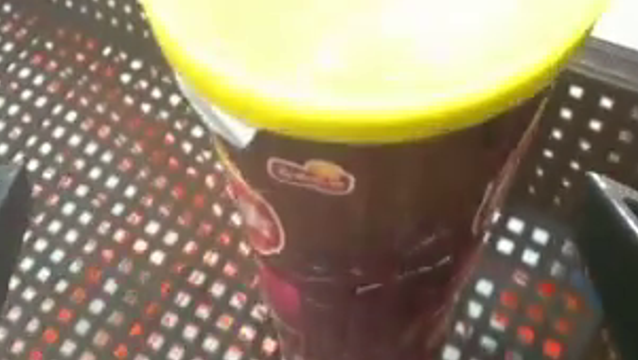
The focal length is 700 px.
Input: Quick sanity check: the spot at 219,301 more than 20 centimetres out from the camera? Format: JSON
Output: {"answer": true}
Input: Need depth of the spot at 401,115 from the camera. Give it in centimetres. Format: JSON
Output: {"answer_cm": 11.0}
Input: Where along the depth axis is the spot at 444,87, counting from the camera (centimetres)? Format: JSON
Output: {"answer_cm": 11.1}
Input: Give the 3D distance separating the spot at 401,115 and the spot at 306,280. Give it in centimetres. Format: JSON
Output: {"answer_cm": 6.4}
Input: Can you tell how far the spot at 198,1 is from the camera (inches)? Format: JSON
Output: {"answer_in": 4.8}
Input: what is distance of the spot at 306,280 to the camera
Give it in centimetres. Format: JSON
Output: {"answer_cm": 16.3}
